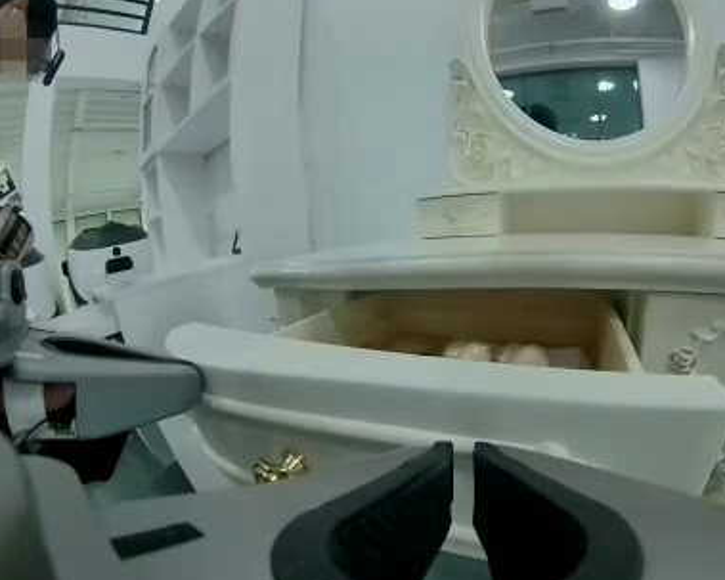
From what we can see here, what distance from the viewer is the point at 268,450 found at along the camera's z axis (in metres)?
0.155

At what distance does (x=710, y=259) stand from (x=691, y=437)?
15.5 cm

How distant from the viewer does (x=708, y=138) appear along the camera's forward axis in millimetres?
241

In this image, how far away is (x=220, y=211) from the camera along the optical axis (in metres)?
1.274

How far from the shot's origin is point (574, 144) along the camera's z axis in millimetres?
423

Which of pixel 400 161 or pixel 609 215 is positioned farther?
pixel 400 161

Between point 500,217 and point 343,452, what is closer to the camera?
point 343,452

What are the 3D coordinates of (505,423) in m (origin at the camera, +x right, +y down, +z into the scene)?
(0.053, 0.054, 0.096)

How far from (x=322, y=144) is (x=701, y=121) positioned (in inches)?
37.07

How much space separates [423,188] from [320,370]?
634mm

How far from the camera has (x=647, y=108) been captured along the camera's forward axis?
33.3 cm

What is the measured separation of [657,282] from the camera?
0.135 m

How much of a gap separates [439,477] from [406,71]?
2.725ft

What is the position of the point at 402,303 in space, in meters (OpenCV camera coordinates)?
(0.056, 0.019, 0.407)

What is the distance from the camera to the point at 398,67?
0.646 m

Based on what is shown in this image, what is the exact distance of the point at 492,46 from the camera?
501mm

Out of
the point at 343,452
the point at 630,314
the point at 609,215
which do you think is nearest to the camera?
the point at 343,452

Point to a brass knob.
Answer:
(282, 471)
